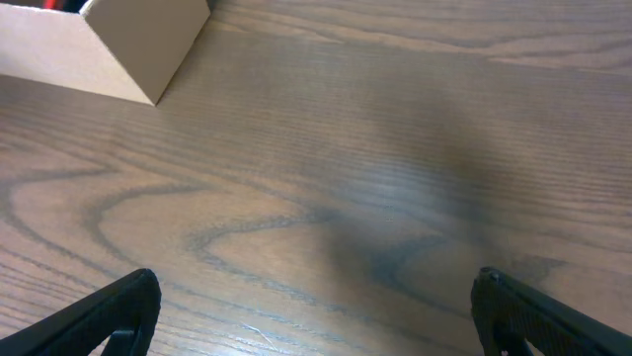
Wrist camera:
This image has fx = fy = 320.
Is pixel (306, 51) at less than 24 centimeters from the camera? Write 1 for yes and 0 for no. 0
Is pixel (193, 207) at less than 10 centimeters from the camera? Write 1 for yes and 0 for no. 0
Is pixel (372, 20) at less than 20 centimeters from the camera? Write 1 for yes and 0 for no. 0
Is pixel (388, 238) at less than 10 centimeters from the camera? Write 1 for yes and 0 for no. 0
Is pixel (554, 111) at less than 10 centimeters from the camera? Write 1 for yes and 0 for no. 0
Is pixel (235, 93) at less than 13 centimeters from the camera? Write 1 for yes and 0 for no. 0
